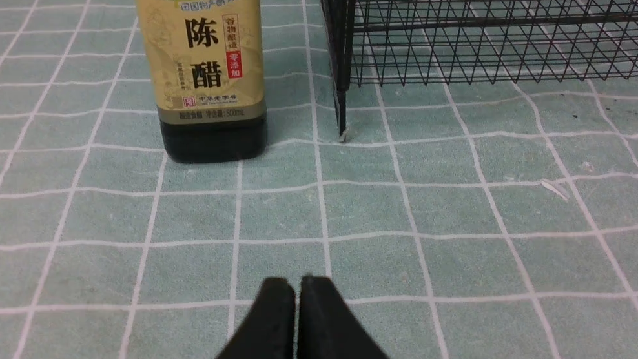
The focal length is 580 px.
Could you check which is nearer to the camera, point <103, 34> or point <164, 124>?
point <164, 124>
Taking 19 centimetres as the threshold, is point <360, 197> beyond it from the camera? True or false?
true
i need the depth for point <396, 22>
roughly 49.4 centimetres
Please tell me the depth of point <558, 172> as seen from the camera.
roughly 36.5 centimetres
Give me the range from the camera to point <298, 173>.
roughly 35.6 centimetres
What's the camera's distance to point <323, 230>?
roughly 32.1 centimetres
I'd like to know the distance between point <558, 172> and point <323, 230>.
roughly 15.3 centimetres
